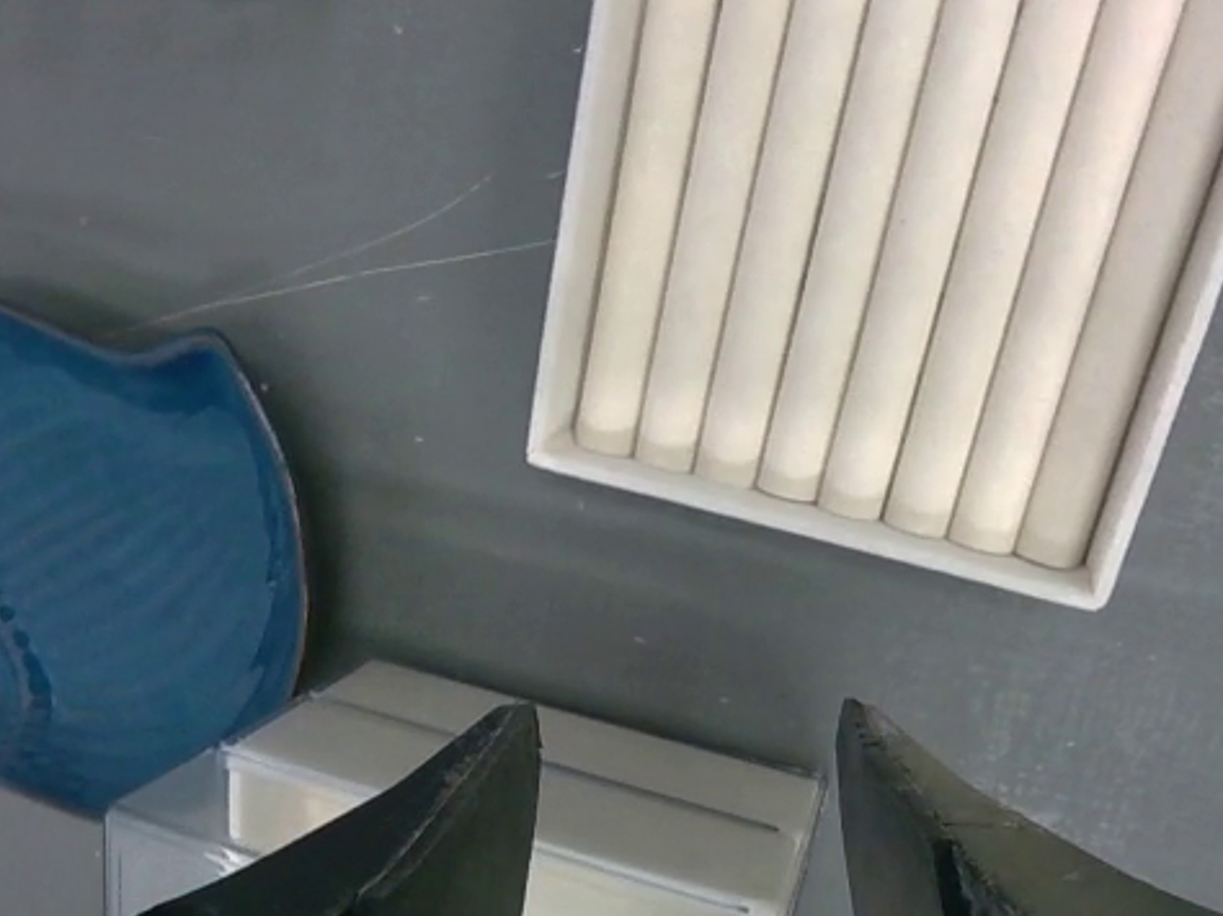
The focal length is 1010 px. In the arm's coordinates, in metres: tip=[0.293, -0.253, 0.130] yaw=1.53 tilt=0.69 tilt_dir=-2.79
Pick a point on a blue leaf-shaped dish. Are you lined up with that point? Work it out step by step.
Blue leaf-shaped dish: pixel (76, 589)
Spot straight below the gripper: (825, 574)
Offset right in the picture ~ -0.226 m
Offset up in the picture ~ -0.013 m
Picture right, in the arm's axes = (cos(yaw), sin(yaw)) = (cos(1.53), sin(1.53)) = (0.041, 0.999)
Picture up, in the arm's axes = (-sin(yaw), cos(yaw)) = (-0.999, 0.041)
Move = offset right * picture right + offset up * picture up = -0.226 * (0.041, 0.999) + (-0.013) * (-0.999, 0.041) = (0.004, -0.226) m
Target = tip + move = (0.293, -0.253) + (0.004, -0.226) = (0.297, -0.479) m
Distance to move = sqrt(0.004**2 + (-0.226)**2) = 0.226 m
Lined up (within 0.02 m)? 0.226 >= 0.02, so no
